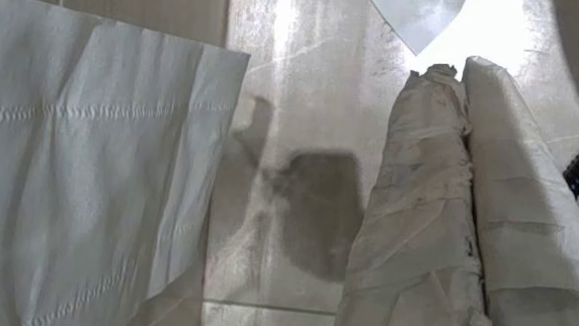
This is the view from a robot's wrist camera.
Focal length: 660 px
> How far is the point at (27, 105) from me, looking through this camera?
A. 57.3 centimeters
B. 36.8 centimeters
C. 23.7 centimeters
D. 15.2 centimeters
D
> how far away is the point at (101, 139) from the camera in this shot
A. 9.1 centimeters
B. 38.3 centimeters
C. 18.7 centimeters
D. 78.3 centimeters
C
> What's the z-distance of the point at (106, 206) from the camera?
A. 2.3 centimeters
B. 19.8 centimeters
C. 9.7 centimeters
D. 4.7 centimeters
B
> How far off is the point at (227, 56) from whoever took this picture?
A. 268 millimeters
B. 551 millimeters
A
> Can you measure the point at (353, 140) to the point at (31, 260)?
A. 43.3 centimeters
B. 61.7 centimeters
A
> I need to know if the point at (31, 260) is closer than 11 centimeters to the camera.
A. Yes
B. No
B
